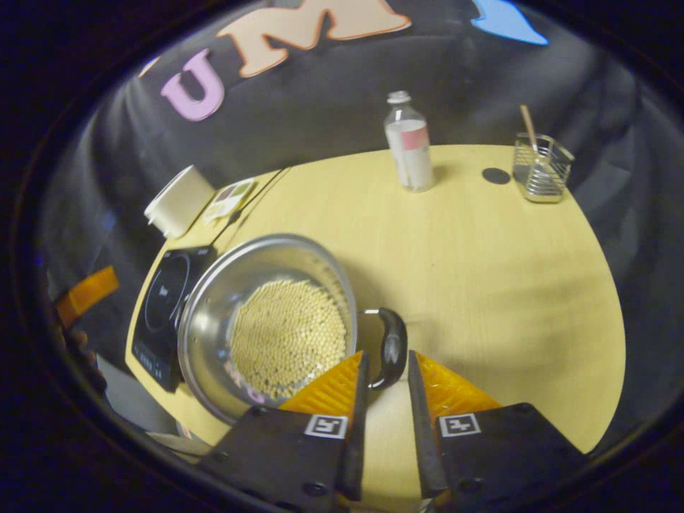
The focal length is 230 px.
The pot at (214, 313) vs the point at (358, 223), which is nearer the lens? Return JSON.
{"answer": "pot at (214, 313)"}
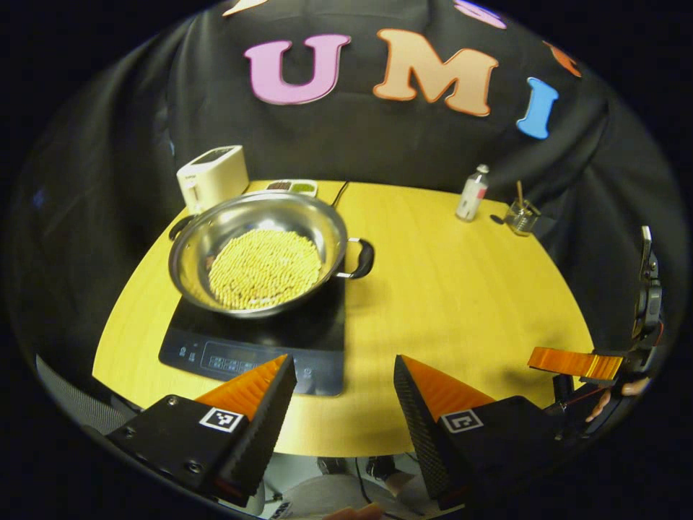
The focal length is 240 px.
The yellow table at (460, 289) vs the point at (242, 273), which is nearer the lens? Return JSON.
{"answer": "point at (242, 273)"}
